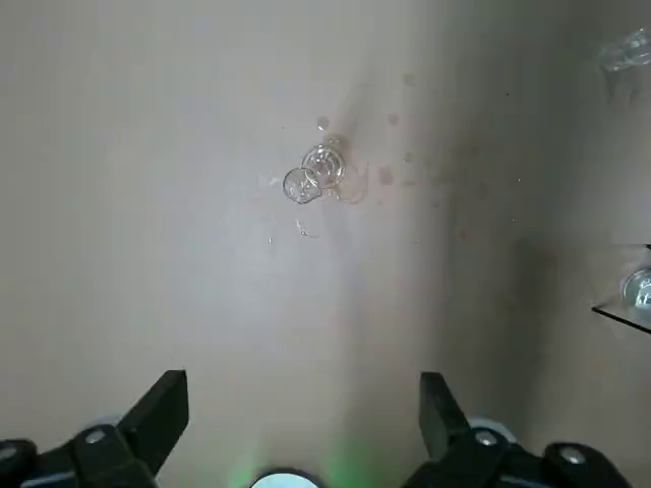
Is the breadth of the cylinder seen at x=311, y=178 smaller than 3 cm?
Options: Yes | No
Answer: No
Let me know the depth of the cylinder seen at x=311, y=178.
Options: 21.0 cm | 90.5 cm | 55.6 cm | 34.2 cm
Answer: 55.6 cm
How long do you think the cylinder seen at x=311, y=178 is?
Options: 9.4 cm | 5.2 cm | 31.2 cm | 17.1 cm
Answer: 9.4 cm
